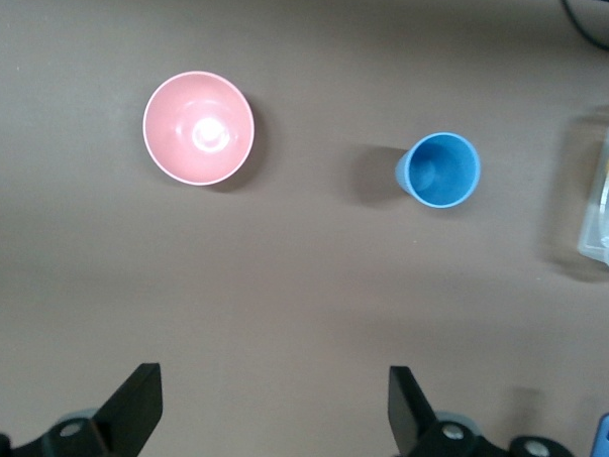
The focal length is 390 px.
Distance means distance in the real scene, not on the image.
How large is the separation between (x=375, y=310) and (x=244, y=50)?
1.313 feet

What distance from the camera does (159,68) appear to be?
51.9 cm

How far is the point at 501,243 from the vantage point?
0.56m

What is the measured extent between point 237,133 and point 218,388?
370 millimetres

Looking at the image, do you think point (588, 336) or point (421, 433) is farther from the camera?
point (588, 336)

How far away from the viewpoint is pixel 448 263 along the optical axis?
1.829 feet

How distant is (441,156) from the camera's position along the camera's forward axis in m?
0.51

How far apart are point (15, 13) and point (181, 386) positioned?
0.56 metres

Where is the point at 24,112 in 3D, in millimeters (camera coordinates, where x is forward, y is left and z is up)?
(524, 378, 157)

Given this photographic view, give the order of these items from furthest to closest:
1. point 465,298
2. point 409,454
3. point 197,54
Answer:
1. point 465,298
2. point 197,54
3. point 409,454

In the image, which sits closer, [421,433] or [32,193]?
[421,433]

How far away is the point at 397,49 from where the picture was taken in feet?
1.71

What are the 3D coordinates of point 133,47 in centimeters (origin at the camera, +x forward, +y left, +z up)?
(51.6, 22.6, 23.9)

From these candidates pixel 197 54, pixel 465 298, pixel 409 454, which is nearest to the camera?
pixel 409 454

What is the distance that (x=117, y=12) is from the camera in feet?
1.68

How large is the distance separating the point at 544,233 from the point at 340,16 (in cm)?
41.4

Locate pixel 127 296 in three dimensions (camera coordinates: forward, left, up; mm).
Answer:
(556, 253, -97)

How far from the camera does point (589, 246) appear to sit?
551 mm

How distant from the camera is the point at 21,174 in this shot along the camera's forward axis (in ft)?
1.75

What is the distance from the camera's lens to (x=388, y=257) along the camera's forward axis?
1.821 ft

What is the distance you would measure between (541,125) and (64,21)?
25.83 inches

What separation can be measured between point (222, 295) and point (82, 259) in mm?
204

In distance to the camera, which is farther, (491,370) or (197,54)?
(491,370)
